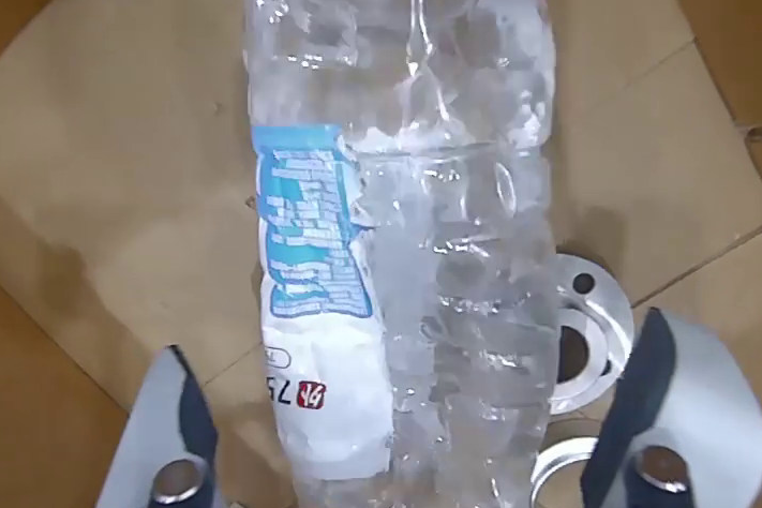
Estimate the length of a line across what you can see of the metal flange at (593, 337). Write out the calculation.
Real size ≈ 4.8 cm
Opposite edges: (592, 402), (596, 263)
Size in the image = √((596 - 592)² + (402 - 263)²) = 139 px
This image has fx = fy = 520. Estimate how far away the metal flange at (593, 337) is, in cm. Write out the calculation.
Distance from the camera = focal length × real size / size in the image = 520 × 4.8 / 139 = 18.0 cm
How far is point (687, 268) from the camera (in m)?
0.17
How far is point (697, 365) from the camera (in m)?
0.09
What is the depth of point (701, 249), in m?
0.17
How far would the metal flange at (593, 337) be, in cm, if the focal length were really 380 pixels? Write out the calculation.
Distance from the camera = focal length × real size / size in the image = 380 × 4.8 / 139 = 13.1 cm
